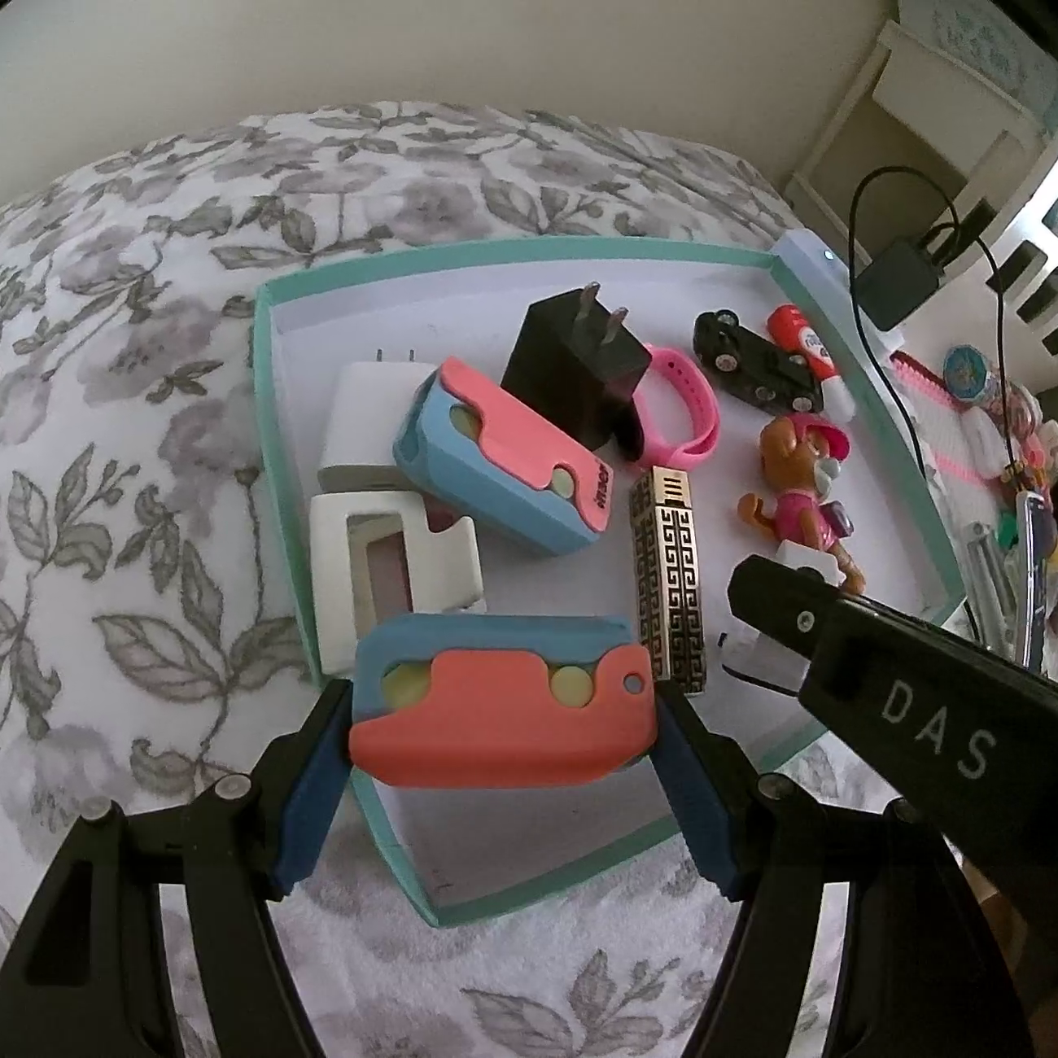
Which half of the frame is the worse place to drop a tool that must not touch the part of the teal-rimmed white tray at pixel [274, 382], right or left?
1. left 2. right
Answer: 1
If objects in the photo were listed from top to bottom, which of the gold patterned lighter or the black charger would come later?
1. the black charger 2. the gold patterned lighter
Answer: 2
